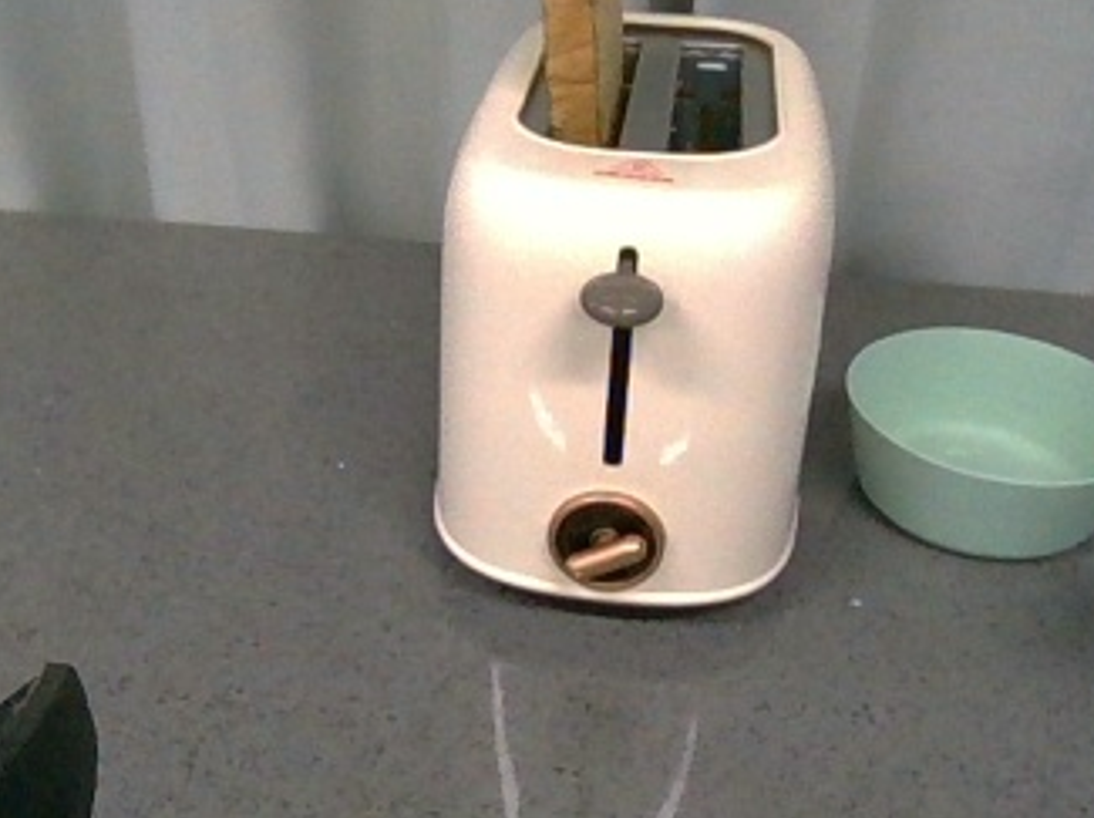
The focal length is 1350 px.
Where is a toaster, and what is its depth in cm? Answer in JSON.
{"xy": [637, 284], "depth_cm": 38.9}
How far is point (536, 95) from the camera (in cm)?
47.4
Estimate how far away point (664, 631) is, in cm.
47.4
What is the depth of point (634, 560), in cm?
43.9
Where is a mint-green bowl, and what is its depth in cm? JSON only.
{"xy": [1004, 439], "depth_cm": 57.9}
